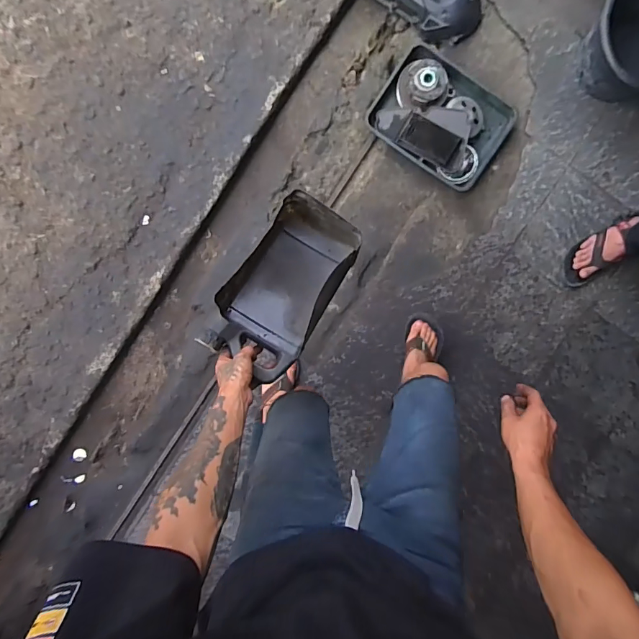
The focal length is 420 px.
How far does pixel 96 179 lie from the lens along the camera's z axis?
3.864 feet

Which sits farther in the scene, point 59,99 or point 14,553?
point 14,553

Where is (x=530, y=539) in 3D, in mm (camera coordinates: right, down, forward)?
(245, 255, 484)

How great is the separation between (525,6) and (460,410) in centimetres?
114.1

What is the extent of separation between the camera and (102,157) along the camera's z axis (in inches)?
46.49

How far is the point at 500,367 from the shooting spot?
122.8 centimetres

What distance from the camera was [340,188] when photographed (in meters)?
1.194

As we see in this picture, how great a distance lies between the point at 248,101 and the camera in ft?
3.860

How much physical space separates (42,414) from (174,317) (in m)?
0.484

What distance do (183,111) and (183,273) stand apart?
0.456 m

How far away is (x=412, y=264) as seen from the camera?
1.200 metres

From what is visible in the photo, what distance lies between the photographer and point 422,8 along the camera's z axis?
3.583ft

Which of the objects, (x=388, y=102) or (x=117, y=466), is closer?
(x=388, y=102)

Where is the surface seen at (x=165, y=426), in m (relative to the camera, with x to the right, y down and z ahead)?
(-0.468, 0.324, 1.266)

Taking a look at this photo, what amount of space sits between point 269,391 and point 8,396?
0.779 meters

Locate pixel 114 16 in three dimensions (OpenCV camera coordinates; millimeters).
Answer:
(-567, -838, 1153)

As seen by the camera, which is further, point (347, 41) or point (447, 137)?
point (347, 41)

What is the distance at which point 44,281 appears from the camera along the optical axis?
1.201 m

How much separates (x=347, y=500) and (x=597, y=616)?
29.0 cm

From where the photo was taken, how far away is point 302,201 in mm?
777

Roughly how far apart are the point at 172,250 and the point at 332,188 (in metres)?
0.493
